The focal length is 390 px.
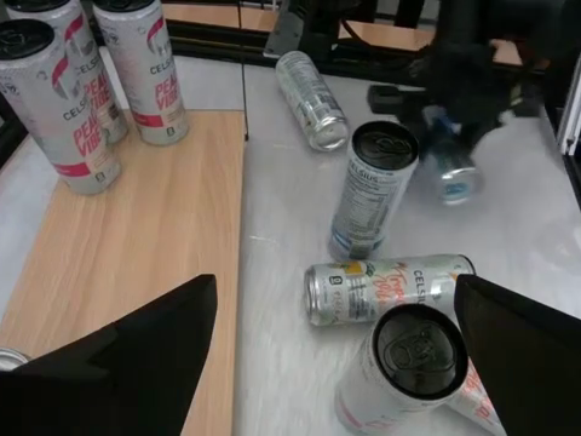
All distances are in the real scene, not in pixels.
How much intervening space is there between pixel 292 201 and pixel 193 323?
383mm

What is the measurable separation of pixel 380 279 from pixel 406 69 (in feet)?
1.27

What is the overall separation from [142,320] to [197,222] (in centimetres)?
32.3

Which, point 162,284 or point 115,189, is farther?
point 115,189

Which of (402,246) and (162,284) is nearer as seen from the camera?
(162,284)

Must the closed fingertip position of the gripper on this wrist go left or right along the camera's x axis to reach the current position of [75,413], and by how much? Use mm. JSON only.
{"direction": "left", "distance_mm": 40}

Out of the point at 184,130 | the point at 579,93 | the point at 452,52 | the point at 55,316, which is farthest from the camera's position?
the point at 579,93

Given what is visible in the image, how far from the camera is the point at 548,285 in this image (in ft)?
1.37

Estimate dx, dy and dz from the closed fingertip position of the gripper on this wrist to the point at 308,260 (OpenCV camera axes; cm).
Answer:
(0.7, 2.6, 31.3)

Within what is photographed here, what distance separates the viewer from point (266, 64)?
2.015ft

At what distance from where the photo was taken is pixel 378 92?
16.77 inches

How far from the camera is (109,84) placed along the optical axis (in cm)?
40.5

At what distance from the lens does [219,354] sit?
314 mm

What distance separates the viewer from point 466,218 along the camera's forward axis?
46.5 centimetres

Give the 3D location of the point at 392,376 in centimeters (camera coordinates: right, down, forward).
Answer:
(5.5, 8.5, 20.8)

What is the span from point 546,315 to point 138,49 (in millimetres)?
372

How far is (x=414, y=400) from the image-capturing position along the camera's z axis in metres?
0.20

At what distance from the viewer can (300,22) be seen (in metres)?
0.66

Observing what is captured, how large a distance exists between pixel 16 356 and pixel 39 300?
0.570ft

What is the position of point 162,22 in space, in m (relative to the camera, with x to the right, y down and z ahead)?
(-0.116, -0.177, 0.356)

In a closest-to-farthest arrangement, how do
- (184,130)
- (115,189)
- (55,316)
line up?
(55,316) < (115,189) < (184,130)

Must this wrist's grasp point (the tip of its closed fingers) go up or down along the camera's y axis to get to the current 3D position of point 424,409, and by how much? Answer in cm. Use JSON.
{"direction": "down", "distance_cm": 8.6}

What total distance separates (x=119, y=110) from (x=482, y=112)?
1.240ft

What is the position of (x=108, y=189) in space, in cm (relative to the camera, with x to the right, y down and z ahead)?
(-18.9, -3.0, 40.9)

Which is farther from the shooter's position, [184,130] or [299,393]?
[184,130]

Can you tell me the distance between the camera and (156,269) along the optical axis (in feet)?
1.18

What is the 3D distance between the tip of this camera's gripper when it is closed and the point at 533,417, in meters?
0.05
